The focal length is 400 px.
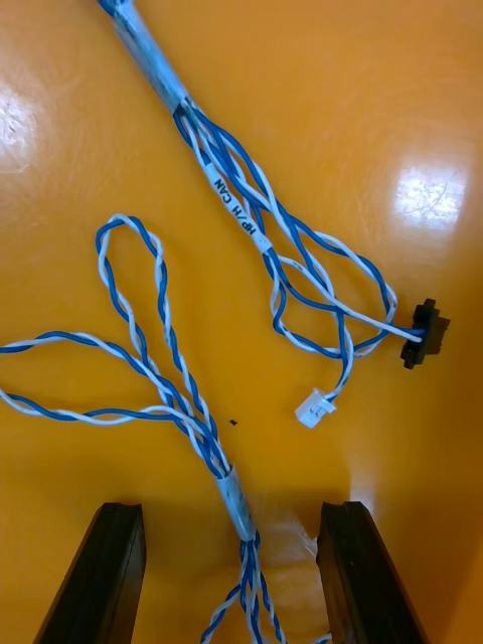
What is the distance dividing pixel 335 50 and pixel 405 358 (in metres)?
0.065

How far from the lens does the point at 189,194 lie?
82 mm

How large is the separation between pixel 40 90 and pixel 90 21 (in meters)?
0.016

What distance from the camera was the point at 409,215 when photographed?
0.085 meters

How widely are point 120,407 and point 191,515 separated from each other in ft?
0.116

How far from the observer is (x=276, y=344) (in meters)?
0.091

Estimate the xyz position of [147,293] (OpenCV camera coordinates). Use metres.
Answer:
(-0.019, -0.006, 0.087)

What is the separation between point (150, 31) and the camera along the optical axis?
0.074 m

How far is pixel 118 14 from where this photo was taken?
7.0 cm

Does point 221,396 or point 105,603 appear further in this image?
point 221,396

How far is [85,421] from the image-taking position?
0.304ft

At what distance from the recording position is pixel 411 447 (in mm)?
99

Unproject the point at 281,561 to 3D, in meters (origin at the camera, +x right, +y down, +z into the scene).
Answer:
(0.013, 0.066, 0.107)

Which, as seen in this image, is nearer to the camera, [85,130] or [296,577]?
[85,130]

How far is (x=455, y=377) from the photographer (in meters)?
0.095

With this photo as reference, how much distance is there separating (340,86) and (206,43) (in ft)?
0.090

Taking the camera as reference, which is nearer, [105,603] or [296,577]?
[105,603]

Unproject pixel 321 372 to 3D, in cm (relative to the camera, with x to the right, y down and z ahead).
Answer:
(2.1, 1.2, 9.3)

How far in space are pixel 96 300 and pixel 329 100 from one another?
0.064m

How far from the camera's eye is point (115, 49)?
7.5 centimetres

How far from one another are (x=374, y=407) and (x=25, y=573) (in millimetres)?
101
